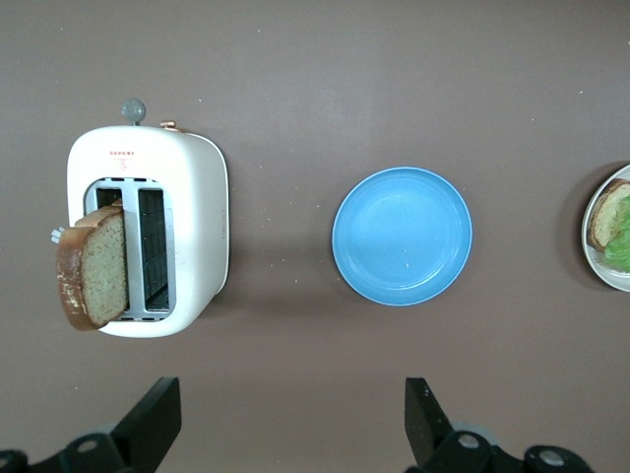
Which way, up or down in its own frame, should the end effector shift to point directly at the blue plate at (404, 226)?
up
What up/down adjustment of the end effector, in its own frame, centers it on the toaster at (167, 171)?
up 11.1 centimetres
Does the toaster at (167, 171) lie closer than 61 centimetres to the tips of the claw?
yes
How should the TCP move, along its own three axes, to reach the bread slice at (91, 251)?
left 18.9 centimetres, up 3.8 centimetres and forward 17.2 centimetres
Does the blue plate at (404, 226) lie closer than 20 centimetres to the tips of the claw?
no
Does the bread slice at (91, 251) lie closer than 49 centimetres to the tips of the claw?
yes
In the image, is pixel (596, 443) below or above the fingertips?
below
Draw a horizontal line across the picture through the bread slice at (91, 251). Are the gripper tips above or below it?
below
